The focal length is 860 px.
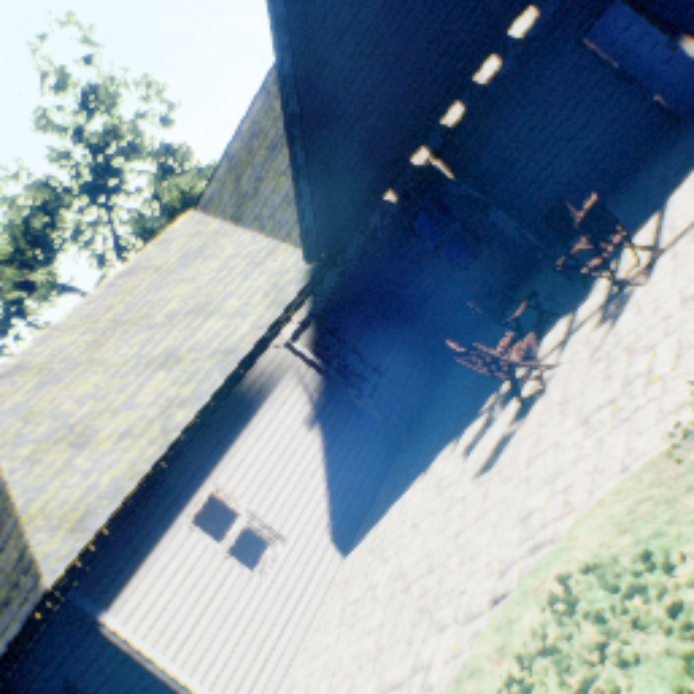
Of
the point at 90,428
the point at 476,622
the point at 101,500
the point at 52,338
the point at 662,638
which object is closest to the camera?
the point at 662,638

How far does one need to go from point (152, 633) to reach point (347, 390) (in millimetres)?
6517

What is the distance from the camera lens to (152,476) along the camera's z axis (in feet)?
42.5

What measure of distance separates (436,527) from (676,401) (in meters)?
4.36

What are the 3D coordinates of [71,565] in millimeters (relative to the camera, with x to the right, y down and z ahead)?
(-3824, 3010, 11627)

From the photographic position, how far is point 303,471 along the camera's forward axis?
600 inches

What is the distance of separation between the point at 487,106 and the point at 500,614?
1109 centimetres

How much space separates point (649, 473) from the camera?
712cm

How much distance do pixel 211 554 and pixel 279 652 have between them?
5.80ft

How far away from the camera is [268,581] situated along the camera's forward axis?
1344cm

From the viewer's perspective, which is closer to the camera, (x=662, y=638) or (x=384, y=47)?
(x=662, y=638)

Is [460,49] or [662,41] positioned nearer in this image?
[662,41]

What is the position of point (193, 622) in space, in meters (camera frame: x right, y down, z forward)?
(-2.27, 3.99, 12.34)

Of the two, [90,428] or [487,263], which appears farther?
[487,263]

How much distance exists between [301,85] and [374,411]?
671cm

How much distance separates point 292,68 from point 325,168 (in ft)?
7.33

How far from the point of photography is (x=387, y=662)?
30.4 feet

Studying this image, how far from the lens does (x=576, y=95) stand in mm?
15711

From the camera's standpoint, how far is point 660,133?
15.6 metres

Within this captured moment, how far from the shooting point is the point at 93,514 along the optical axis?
41.2ft

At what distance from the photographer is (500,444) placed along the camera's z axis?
444 inches

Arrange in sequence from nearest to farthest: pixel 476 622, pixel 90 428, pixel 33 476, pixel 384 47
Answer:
pixel 476 622
pixel 33 476
pixel 90 428
pixel 384 47

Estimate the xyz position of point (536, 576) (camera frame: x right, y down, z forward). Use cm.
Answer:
(161, 200, 761)
